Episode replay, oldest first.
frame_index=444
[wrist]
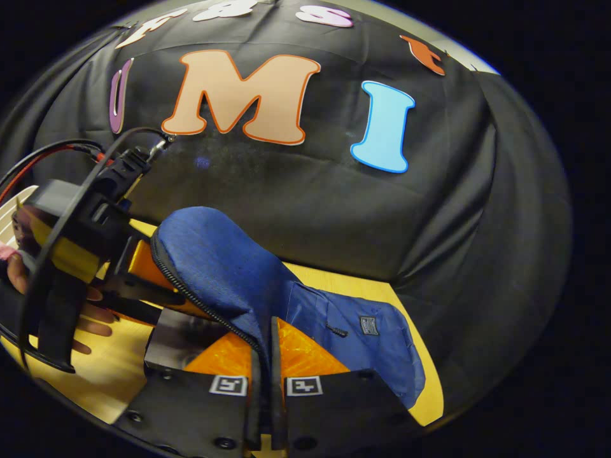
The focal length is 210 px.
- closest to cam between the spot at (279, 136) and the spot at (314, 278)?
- The spot at (279, 136), I think.
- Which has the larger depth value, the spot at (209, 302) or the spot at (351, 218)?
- Farther: the spot at (351, 218)
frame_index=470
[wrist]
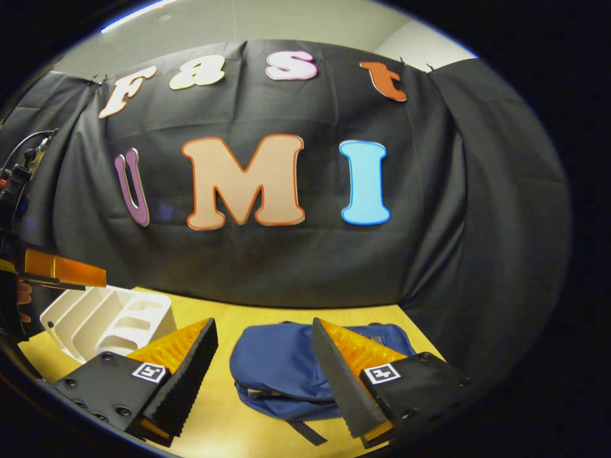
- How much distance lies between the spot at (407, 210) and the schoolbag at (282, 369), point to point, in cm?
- I'd say 64.8 cm.
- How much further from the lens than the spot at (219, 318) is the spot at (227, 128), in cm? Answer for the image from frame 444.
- Roughly 33.0 cm farther from the camera.
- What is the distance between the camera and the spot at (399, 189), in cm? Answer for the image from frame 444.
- Looks like 51.8 cm.
